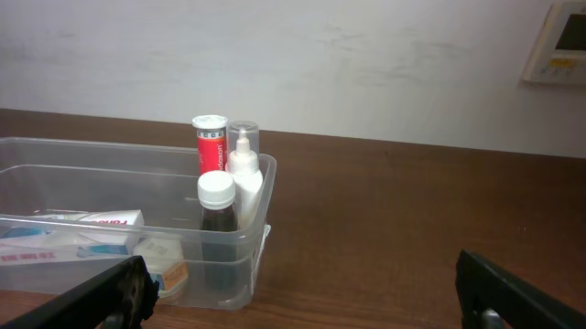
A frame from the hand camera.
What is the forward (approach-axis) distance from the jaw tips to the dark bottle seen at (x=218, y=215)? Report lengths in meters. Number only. 0.140
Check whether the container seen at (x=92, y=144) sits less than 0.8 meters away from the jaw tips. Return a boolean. true
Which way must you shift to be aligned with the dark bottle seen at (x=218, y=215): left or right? left
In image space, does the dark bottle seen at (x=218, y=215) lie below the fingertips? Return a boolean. false
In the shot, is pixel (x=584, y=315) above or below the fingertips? below
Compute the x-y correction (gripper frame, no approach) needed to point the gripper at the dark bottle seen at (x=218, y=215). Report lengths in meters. left 0.062, down 0.074
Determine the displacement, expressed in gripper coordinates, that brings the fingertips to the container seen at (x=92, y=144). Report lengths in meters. left 0.225, down 0.048, forward 0.237
